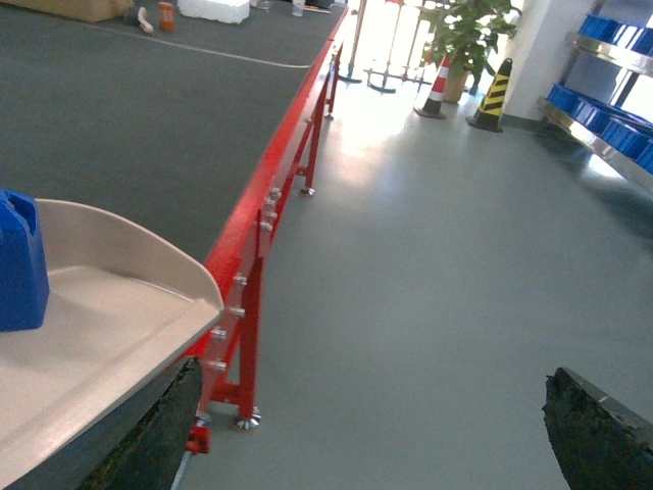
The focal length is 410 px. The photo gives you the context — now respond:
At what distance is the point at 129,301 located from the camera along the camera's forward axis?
0.323 metres

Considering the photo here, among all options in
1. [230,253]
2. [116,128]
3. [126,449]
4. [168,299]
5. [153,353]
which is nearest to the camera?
[126,449]

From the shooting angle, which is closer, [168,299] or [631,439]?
[631,439]

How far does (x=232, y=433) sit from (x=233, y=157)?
807 millimetres

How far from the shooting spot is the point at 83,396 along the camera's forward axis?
237 millimetres

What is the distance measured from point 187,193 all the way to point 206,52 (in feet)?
2.852

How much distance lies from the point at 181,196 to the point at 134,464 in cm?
58.4

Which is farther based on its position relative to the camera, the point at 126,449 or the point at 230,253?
the point at 230,253

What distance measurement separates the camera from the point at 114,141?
0.725 m

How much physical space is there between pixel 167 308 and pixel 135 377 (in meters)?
0.075

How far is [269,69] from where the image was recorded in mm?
1250

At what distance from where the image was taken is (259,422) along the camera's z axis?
1200mm

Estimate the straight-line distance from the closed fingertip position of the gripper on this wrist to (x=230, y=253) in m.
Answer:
0.443

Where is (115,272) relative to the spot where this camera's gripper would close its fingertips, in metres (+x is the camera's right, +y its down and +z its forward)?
(-0.192, -0.006, 0.243)

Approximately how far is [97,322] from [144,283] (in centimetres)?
5.1

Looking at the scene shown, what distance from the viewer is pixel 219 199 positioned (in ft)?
2.055

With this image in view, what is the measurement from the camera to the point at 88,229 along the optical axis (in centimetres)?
33.4

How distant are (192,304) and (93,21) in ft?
4.777

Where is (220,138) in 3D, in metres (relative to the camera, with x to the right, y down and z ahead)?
(-0.221, -0.227, 0.808)

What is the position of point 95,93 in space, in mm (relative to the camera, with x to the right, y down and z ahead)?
(-514, -346, 883)

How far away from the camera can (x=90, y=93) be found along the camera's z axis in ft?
2.882

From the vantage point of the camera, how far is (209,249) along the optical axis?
520mm

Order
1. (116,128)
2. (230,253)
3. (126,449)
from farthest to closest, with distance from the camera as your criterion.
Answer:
(116,128)
(230,253)
(126,449)

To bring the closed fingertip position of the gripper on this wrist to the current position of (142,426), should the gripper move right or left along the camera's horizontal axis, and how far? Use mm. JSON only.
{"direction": "left", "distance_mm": 45}

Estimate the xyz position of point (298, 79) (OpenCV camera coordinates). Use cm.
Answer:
(-10.1, -51.9, 121.7)

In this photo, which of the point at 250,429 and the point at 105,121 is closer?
the point at 105,121

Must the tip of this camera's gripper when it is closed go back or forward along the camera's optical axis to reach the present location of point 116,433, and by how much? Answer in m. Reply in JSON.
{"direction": "back", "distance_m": 0.028}
